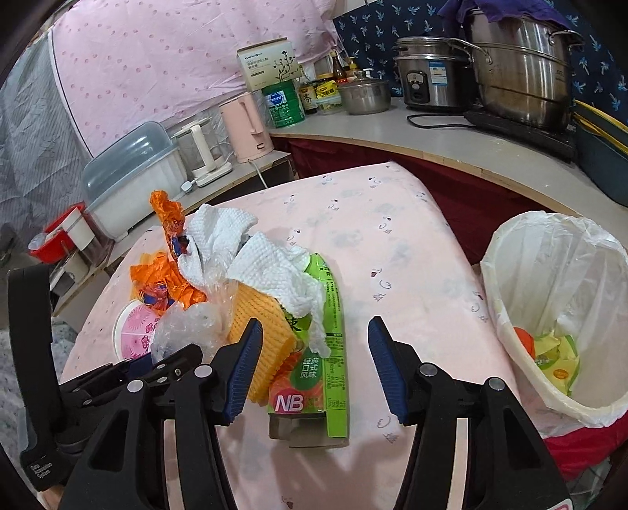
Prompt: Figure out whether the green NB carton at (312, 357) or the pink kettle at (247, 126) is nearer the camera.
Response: the green NB carton

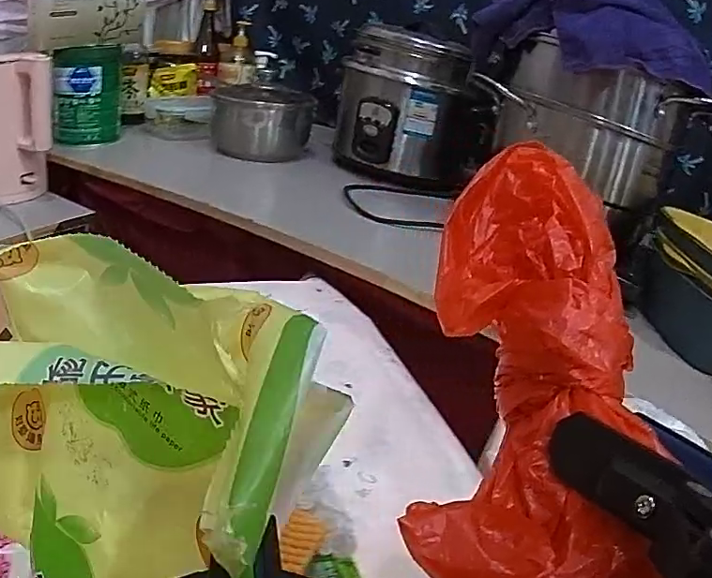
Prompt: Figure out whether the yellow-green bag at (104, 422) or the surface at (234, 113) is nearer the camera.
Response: the yellow-green bag at (104, 422)

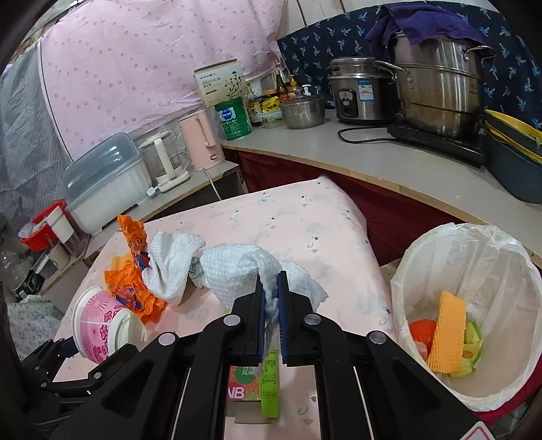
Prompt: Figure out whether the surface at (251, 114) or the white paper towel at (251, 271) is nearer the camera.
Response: the white paper towel at (251, 271)

